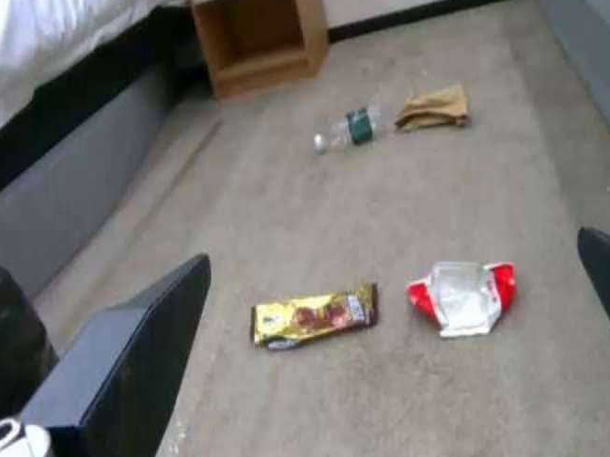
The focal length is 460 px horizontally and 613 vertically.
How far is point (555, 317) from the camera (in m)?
0.638
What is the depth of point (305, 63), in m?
1.685
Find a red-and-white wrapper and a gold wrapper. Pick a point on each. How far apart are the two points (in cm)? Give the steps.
Red-and-white wrapper: pixel (463, 297), depth ≈ 66.7 cm
Gold wrapper: pixel (291, 323), depth ≈ 73.7 cm
Offset in the image plane ≈ 26.1 cm
Depth offset = 73.7 − 66.7 = 7.0 cm
Straight-line distance = √(offset in the image plane² + depth offset²) = √(26.1² + 7.0²) = 27.0 cm
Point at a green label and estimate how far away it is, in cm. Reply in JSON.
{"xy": [357, 119], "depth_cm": 116.2}
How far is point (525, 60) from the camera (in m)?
1.316
